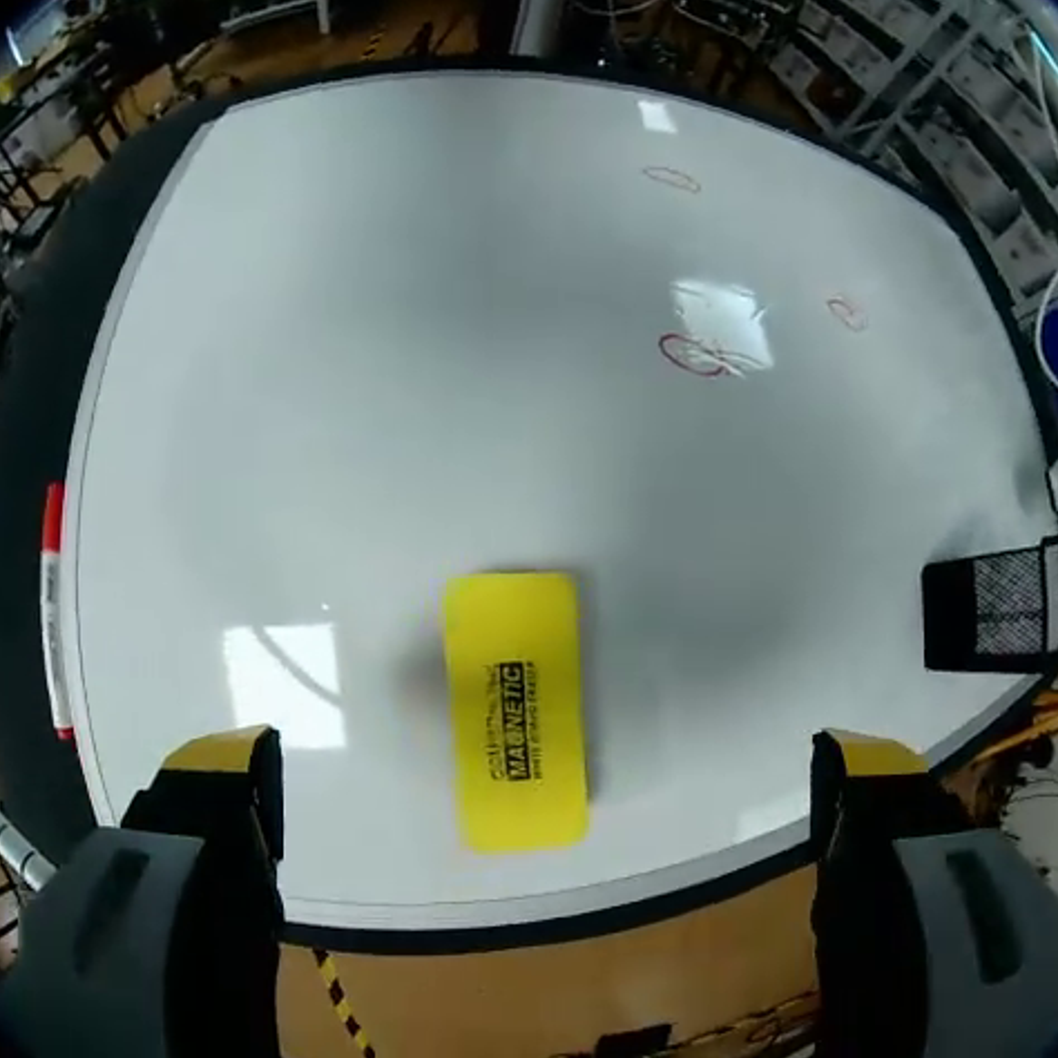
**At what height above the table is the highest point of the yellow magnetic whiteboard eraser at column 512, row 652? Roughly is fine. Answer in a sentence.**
The top of the yellow magnetic whiteboard eraser at column 512, row 652 is 3 centimeters above the table.

